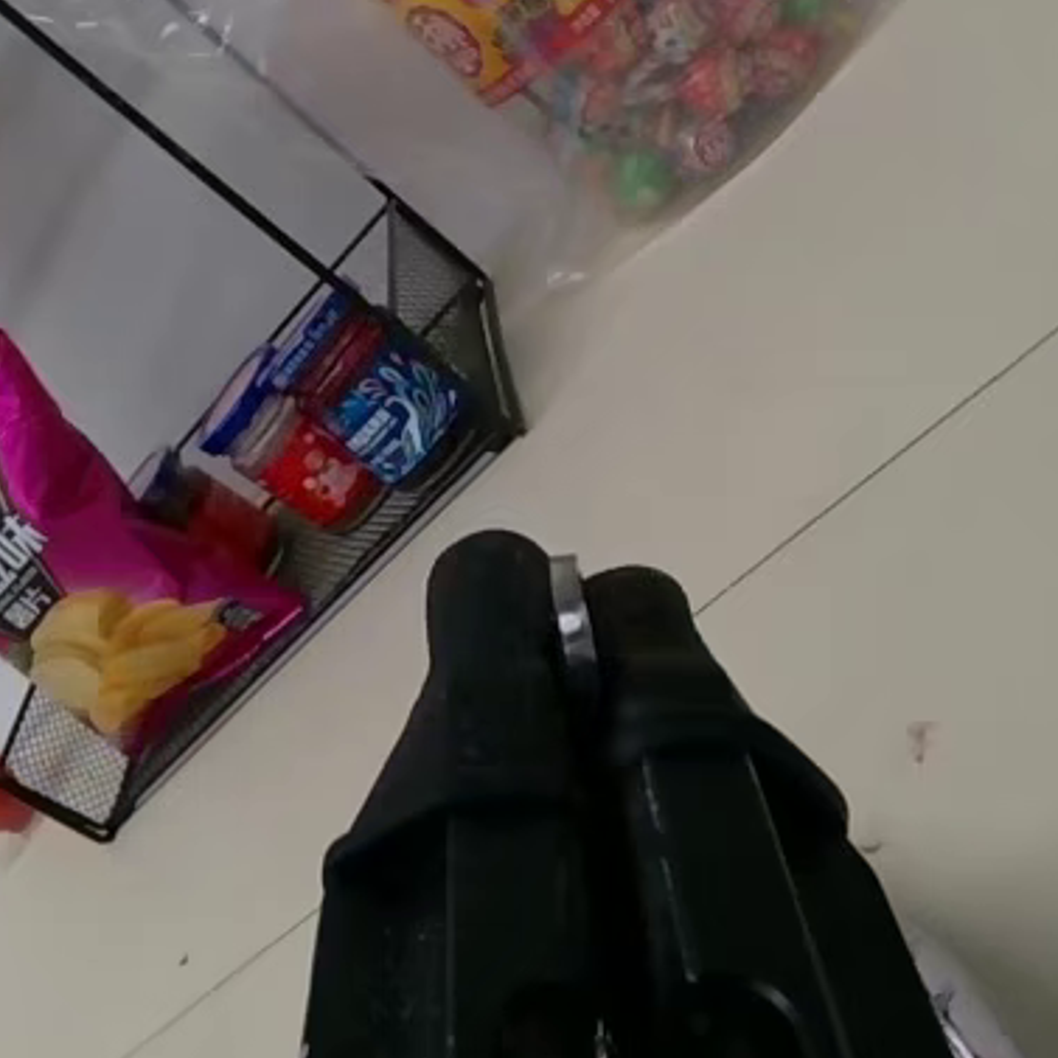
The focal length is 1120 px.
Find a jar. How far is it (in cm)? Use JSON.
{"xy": [279, 450], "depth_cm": 49.7}
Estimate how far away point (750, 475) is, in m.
0.305
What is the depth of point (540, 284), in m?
0.526
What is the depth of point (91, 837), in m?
0.529
